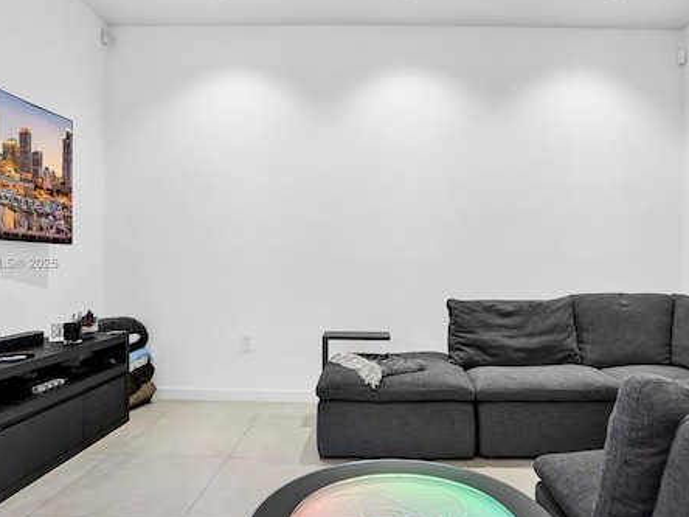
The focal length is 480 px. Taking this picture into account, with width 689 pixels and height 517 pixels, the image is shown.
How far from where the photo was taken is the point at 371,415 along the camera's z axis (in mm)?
2828

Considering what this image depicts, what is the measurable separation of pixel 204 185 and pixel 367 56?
5.65 ft

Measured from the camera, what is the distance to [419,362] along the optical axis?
10.4 ft

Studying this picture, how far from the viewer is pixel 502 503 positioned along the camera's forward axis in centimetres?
134

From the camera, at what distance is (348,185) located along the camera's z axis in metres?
3.99

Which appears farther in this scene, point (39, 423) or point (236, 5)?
point (236, 5)

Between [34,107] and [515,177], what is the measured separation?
3.51 m

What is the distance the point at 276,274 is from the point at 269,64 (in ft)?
5.71

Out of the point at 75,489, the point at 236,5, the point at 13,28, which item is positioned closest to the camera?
the point at 75,489

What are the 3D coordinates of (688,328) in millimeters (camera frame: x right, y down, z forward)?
(2285, 465, 3138)

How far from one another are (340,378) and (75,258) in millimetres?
2269

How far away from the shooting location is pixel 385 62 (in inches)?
157

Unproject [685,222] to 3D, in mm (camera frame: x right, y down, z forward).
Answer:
(2791, -291, 3880)

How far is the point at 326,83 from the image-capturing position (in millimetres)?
4000

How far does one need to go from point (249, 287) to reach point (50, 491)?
6.41 feet

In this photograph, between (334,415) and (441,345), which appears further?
(441,345)

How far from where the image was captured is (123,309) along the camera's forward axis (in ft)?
13.3

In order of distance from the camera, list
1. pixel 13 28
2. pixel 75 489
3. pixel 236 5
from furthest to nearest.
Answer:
pixel 236 5 > pixel 13 28 > pixel 75 489

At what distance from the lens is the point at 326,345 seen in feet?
11.5

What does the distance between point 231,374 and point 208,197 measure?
1.48 m

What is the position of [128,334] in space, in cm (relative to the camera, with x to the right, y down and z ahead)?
(-157, 55, 352)

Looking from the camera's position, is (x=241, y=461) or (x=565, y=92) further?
(x=565, y=92)

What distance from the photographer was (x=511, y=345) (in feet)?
10.8
